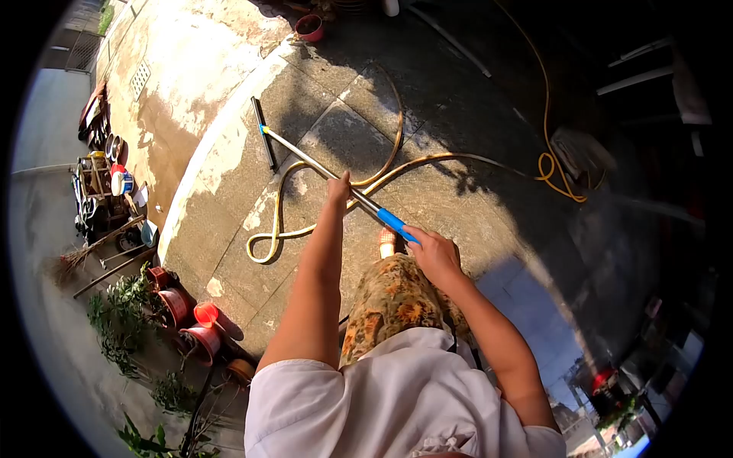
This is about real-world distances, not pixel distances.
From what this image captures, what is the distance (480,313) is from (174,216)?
7.050ft

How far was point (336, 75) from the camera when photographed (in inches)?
45.60

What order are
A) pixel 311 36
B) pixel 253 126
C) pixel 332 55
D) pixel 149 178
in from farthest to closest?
pixel 149 178 > pixel 253 126 > pixel 332 55 > pixel 311 36

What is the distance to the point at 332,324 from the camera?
311mm

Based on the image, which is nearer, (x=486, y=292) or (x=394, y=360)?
(x=394, y=360)

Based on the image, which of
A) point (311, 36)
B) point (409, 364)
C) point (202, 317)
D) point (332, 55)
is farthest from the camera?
point (202, 317)

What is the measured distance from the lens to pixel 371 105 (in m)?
1.170

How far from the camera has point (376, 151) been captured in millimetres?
1223

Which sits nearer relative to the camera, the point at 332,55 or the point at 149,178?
the point at 332,55

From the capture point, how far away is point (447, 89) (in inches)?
43.20

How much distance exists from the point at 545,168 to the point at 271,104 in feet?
5.646

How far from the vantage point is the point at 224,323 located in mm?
1562

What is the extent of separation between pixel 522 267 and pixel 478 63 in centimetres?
130.1

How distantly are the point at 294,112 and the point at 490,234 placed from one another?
1.348m

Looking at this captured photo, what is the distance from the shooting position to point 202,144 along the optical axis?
1.363 m

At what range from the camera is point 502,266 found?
4.208 ft

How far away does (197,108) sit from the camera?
1378 mm

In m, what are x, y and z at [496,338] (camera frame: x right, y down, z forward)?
(0.217, 0.205, 0.311)

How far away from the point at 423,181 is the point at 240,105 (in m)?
1.257

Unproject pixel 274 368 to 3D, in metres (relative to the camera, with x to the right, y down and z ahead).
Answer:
(-0.098, 0.160, 0.195)

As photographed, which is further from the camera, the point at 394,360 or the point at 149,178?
the point at 149,178

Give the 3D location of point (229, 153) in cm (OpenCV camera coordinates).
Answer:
(-90.8, -41.4, 131.4)

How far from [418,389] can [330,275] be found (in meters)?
0.242
